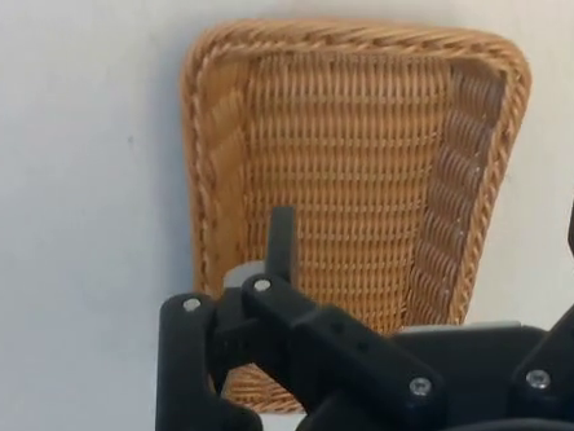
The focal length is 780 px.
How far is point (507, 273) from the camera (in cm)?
61.6
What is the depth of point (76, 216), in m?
0.537
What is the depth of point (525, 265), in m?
0.613
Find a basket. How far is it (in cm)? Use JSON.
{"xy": [374, 126], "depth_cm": 50.1}
